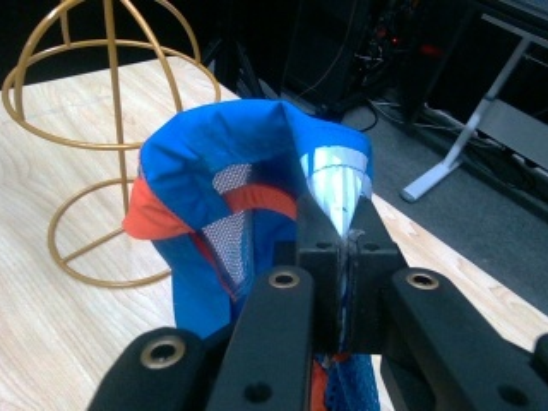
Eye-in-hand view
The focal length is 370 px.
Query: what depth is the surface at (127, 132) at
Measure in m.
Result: 0.552 metres.
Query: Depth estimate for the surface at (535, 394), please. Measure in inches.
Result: 1.7 inches.
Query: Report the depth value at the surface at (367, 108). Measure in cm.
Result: 199.9 centimetres.
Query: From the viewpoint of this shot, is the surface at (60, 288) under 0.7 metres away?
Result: Yes.
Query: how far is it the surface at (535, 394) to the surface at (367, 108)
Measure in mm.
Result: 2086 millimetres.
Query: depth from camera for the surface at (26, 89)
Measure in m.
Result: 0.582 metres.
